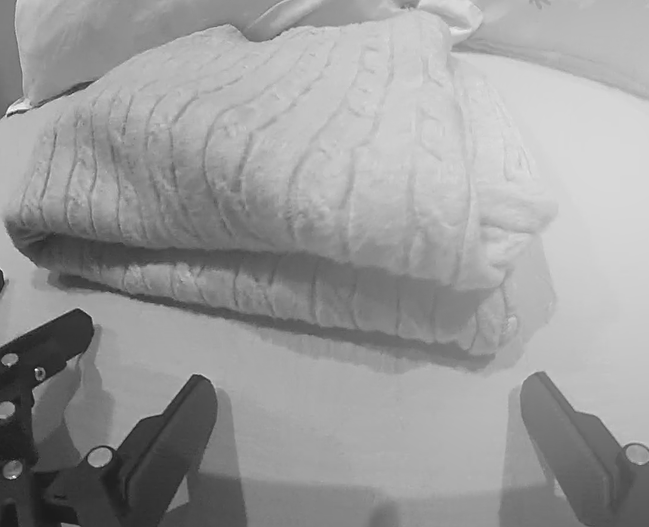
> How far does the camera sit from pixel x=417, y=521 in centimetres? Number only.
8.1
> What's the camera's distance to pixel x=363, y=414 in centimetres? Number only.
10.5
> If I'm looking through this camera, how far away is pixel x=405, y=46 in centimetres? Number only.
13.3
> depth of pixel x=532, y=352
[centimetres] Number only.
10.9
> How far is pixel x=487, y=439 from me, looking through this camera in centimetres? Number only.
9.3
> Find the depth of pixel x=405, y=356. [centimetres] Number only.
11.3
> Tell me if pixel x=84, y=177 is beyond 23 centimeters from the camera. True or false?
false
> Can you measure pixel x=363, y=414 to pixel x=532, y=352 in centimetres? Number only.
6.2
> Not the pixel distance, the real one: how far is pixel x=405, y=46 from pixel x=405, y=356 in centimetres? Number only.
12.4
